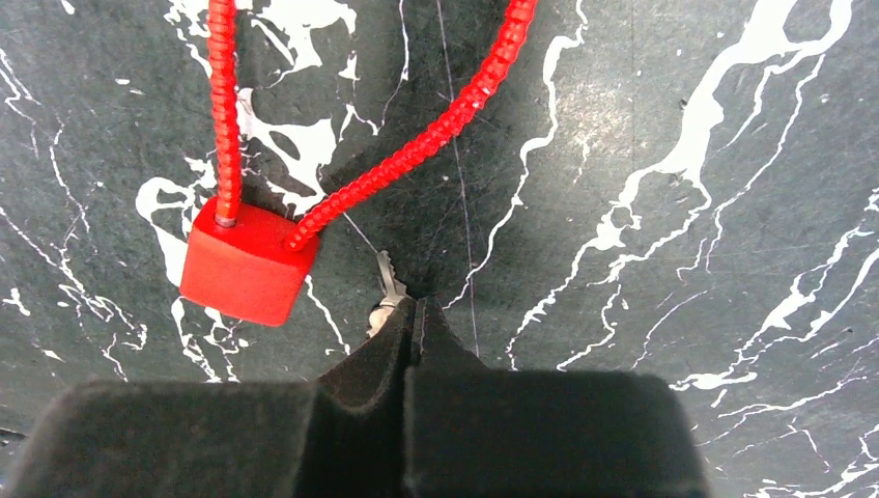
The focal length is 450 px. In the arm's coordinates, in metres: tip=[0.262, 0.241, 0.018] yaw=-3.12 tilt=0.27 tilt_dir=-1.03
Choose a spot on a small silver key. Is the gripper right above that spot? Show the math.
Small silver key: pixel (392, 287)
Going straight down, the gripper lands at: (418, 297)
Gap right in the picture ~ -0.008 m
Gap up in the picture ~ 0.005 m
Picture right, in the arm's axes = (cos(yaw), sin(yaw)) = (cos(-3.12), sin(-3.12)) = (-1.000, -0.022)
Picture up, in the arm's axes = (-sin(yaw), cos(yaw)) = (0.022, -1.000)
Move = gap right * picture right + gap up * picture up = -0.008 * (-1.000, -0.022) + 0.005 * (0.022, -1.000) = (0.008, -0.005) m
New position = tip + move = (0.262, 0.241) + (0.008, -0.005) = (0.270, 0.236) m
Distance to move = sqrt(0.008**2 + (-0.005)**2) = 0.009 m
Lined up (within 0.02 m)? 0.009 < 0.02, so yes
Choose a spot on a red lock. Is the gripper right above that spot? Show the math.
Red lock: pixel (246, 272)
Going straight down, the gripper lands at: (418, 297)
Gap right in the picture ~ -0.044 m
Gap up in the picture ~ 0.024 m
Picture right, in the arm's axes = (cos(yaw), sin(yaw)) = (cos(-3.12), sin(-3.12)) = (-1.000, -0.022)
Picture up, in the arm's axes = (-sin(yaw), cos(yaw)) = (0.022, -1.000)
Move = gap right * picture right + gap up * picture up = -0.044 * (-1.000, -0.022) + 0.024 * (0.022, -1.000) = (0.045, -0.023) m
New position = tip + move = (0.262, 0.241) + (0.045, -0.023) = (0.307, 0.218) m
Distance to move = sqrt(0.045**2 + (-0.023)**2) = 0.051 m
Lined up (within 0.02 m)? 0.051 >= 0.02, so no
